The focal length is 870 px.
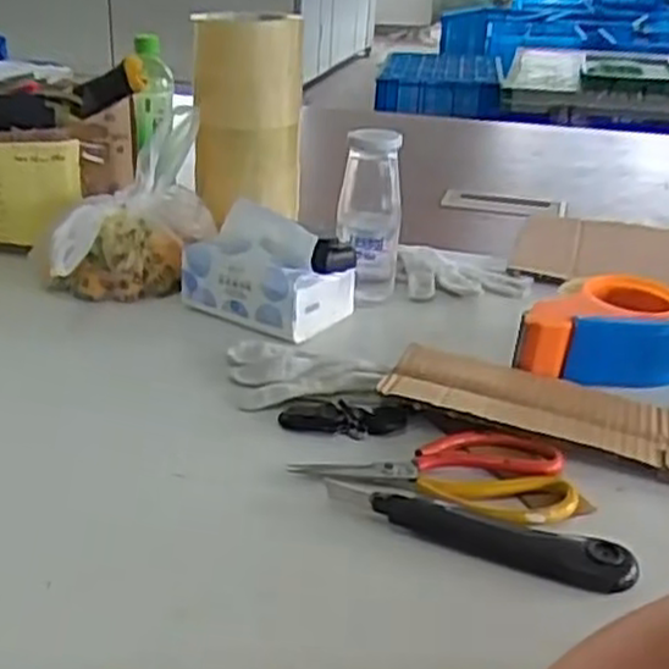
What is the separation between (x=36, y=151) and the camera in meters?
0.860

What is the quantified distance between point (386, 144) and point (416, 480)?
1.170 feet

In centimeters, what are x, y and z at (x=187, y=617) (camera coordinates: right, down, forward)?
(-8.0, 15.4, 46.6)

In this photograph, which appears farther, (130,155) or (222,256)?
(130,155)

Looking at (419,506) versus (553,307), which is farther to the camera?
(553,307)

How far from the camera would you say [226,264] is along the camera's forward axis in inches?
31.06

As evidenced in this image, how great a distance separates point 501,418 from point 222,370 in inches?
9.01

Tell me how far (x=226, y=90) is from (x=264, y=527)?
50.8cm

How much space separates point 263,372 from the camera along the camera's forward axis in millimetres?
709

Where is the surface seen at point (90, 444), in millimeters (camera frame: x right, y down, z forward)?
(-172, 78, 598)

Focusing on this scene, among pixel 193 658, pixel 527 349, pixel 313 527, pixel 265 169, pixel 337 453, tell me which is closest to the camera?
pixel 193 658

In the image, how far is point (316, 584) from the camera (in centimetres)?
50.6

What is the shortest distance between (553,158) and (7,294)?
38.06 inches

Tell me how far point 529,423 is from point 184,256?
352 mm

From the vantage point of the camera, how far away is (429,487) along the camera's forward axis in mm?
577

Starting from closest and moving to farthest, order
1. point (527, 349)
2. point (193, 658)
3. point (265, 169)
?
point (193, 658) < point (527, 349) < point (265, 169)

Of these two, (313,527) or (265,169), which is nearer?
(313,527)

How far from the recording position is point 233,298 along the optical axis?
79.1 cm

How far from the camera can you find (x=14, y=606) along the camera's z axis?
0.478 meters

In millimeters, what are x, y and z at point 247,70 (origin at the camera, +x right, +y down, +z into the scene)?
(-91, -271, 897)

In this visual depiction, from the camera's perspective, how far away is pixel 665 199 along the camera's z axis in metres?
1.418

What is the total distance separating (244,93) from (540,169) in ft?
2.131

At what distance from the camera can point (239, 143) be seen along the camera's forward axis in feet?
2.916
